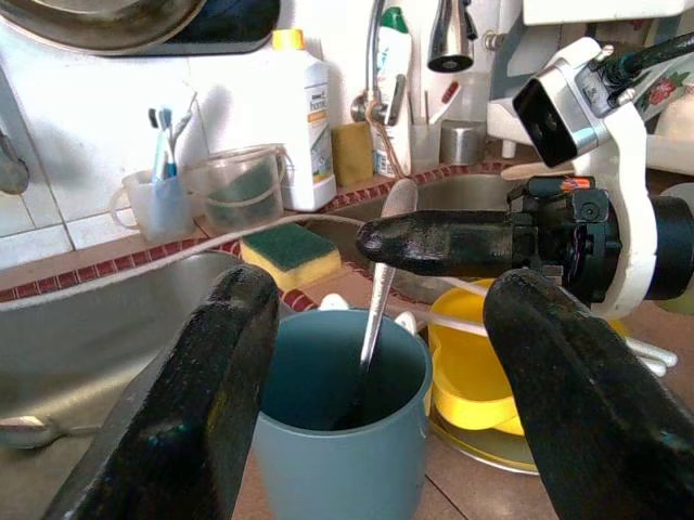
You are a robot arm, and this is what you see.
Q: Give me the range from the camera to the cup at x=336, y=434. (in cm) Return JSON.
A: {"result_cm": 15.9}
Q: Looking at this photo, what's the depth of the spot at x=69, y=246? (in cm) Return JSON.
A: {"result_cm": 53.1}
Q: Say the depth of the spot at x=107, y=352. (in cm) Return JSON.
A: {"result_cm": 51.1}
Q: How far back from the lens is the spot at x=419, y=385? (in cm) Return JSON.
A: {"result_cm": 19.2}
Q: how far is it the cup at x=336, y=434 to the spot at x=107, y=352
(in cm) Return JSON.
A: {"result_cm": 45.2}
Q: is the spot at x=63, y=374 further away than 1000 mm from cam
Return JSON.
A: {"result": false}
